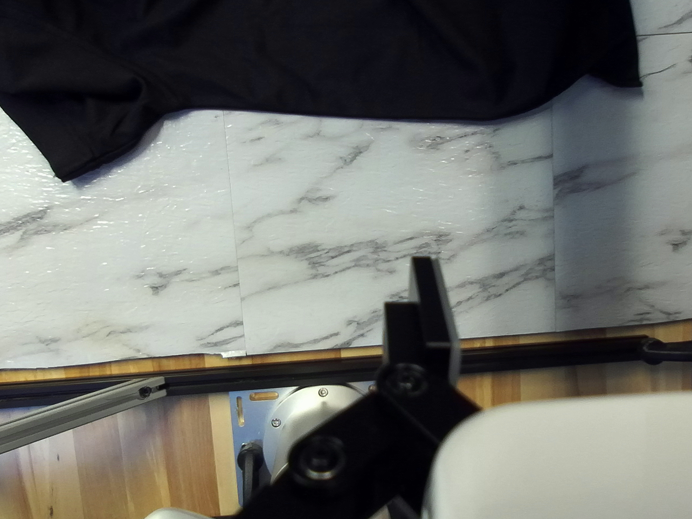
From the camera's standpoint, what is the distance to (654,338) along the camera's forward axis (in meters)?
0.569

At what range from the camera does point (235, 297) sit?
0.552 m

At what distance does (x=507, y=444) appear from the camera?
0.229 feet

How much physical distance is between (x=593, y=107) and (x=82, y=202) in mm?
487

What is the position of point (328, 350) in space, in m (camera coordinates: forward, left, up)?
(0.564, 0.017, -0.089)

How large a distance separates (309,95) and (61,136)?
22.6cm

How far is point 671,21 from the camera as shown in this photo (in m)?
0.520

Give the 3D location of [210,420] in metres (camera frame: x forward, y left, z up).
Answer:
(0.576, 0.136, -0.161)

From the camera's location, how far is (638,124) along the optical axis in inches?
21.08

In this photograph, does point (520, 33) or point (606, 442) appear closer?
point (606, 442)

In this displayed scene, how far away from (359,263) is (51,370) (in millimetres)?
317

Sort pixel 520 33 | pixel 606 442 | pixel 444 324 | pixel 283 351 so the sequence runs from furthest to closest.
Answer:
pixel 283 351 → pixel 520 33 → pixel 444 324 → pixel 606 442

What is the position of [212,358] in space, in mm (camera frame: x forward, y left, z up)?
(562, 130, -97)

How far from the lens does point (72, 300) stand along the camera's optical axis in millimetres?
550

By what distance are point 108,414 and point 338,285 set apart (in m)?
0.238

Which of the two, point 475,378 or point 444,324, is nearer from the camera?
point 444,324

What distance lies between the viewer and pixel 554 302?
1.846 feet

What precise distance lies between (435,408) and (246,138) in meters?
0.468

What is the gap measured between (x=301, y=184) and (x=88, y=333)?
252 mm

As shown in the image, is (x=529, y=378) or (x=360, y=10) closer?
(x=360, y=10)

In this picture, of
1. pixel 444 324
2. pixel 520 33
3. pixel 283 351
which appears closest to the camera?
pixel 444 324

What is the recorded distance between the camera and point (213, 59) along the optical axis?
0.516m

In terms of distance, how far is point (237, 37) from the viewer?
1.688ft
